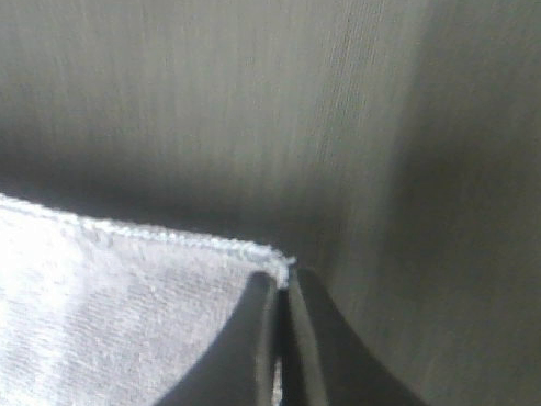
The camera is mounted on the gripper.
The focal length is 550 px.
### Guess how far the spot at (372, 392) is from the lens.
approximately 7.4 cm

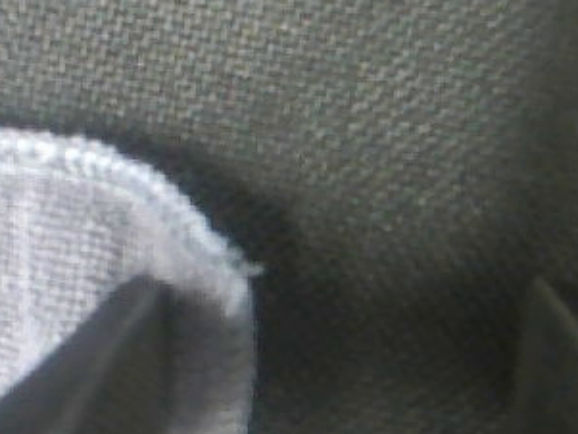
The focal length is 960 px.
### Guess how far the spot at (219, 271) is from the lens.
approximately 12.3 cm

